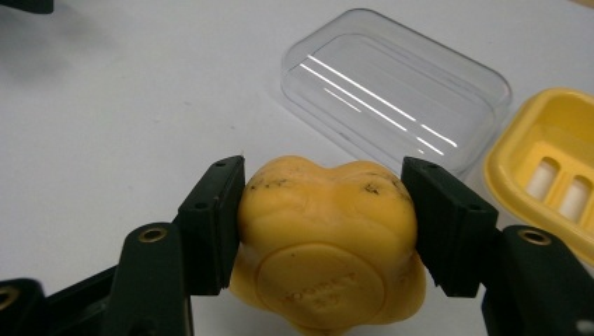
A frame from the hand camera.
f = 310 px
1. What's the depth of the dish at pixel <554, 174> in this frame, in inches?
I'd say 6.6in.
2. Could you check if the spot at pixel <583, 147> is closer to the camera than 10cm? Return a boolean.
False
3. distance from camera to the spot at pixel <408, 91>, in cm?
I'd estimate 20.9cm.
